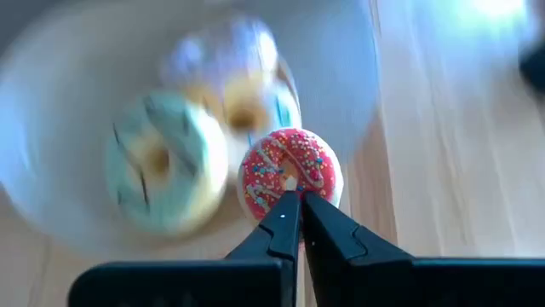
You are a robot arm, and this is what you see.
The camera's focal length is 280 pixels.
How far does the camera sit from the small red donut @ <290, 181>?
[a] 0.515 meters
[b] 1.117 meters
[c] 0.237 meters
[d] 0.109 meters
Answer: d
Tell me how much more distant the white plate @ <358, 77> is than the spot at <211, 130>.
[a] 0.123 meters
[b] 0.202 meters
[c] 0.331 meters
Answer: a
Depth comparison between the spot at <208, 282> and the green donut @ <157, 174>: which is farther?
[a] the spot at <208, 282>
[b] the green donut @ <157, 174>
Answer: b
